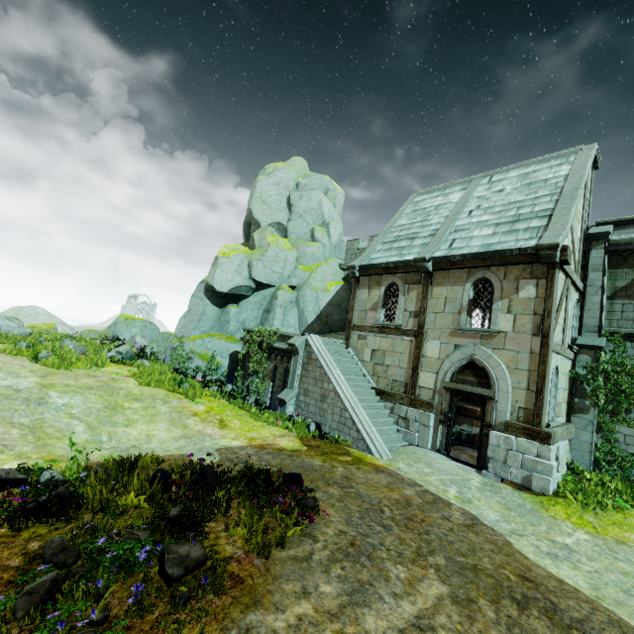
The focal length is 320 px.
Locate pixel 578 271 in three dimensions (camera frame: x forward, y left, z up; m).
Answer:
(12.64, -10.41, 1.80)

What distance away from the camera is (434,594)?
15.6ft

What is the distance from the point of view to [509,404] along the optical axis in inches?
408

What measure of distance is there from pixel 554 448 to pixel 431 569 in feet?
21.3

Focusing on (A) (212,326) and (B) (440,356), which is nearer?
(B) (440,356)

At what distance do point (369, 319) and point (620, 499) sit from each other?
10187mm

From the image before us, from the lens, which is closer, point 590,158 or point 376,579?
point 376,579

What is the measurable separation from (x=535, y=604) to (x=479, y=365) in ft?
23.9

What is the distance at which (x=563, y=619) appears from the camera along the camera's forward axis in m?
4.68

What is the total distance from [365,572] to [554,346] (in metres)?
9.31

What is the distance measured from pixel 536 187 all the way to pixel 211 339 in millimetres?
18758

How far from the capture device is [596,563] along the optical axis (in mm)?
6270

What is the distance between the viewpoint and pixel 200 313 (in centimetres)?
2075

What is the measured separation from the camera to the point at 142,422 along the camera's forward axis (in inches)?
389

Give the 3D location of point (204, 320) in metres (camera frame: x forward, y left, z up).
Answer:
(20.92, 7.42, -0.23)

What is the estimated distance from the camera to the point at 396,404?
13055 mm

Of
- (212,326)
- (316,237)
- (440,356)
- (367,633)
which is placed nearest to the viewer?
(367,633)

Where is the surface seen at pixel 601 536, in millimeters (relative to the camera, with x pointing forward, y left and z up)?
(7457, -6700, -5162)

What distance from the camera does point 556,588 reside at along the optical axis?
17.4 ft

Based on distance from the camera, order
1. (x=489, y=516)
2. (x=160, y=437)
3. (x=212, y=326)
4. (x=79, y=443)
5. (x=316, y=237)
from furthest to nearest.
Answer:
(x=316, y=237) > (x=212, y=326) > (x=160, y=437) > (x=79, y=443) > (x=489, y=516)

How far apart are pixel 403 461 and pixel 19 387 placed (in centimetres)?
1210

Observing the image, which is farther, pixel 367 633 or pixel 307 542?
pixel 307 542

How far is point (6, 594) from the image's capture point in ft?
11.9
